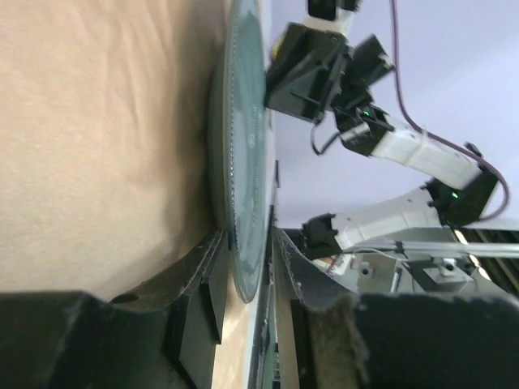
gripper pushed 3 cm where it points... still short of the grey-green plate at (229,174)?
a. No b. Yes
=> a
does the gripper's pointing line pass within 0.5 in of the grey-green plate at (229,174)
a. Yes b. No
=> b
